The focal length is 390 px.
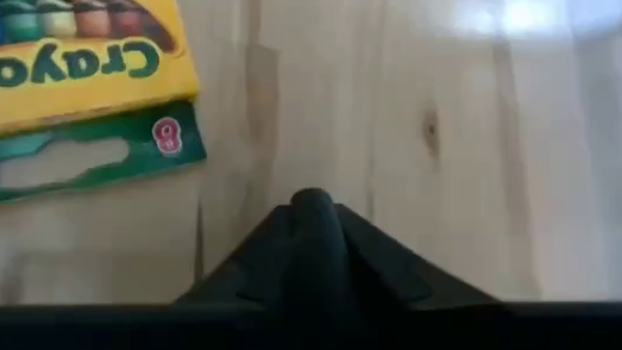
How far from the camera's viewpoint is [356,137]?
5.26 inches

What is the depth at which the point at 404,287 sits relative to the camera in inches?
2.55

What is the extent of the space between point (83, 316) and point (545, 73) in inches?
8.19

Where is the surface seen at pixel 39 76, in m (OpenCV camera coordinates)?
(-0.064, -0.023, 0.085)

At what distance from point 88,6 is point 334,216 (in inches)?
3.22

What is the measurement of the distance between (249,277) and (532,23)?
190 mm

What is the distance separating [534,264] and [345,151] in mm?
94

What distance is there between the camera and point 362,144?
0.440 ft

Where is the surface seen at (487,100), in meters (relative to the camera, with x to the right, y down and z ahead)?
(0.073, -0.031, 0.165)

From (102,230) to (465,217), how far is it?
123 millimetres

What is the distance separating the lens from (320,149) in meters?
0.127

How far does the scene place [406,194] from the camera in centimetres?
13.9

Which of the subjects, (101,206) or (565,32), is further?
(565,32)

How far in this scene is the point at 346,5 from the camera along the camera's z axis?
5.58 inches

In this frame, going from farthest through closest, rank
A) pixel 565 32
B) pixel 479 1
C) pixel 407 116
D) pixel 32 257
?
pixel 565 32
pixel 479 1
pixel 407 116
pixel 32 257

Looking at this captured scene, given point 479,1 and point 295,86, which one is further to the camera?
point 479,1

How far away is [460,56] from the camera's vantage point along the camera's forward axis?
163mm

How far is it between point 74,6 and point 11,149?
0.038 meters

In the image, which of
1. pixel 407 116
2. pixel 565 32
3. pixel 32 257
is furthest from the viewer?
pixel 565 32

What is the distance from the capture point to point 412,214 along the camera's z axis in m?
0.139

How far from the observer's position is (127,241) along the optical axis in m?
0.098

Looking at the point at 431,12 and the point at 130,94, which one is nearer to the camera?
the point at 130,94

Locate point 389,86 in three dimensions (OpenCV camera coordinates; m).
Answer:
(0.028, -0.033, 0.144)
